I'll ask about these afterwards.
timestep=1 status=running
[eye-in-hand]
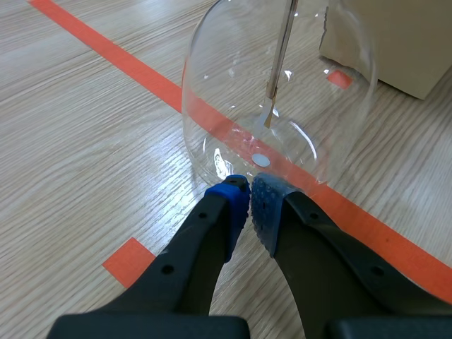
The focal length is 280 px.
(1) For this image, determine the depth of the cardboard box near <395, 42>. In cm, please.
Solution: Approximately 20.8 centimetres.
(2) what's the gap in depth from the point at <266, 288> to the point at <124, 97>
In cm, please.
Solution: Approximately 8.1 centimetres.
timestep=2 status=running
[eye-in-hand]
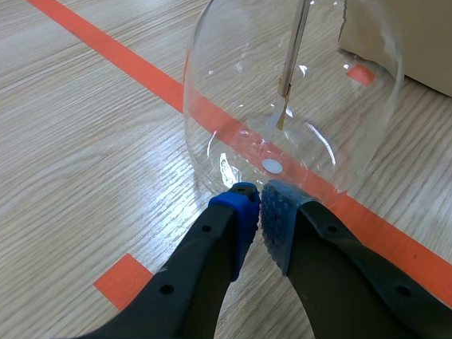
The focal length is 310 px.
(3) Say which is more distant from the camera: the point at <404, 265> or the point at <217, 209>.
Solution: The point at <404, 265>.
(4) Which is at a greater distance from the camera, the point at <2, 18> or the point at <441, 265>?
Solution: The point at <2, 18>.
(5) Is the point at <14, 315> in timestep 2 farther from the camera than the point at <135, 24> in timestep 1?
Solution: No.
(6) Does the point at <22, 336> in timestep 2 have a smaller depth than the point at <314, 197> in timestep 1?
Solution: Yes.
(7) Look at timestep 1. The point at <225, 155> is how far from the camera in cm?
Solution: Approximately 17.4 centimetres.
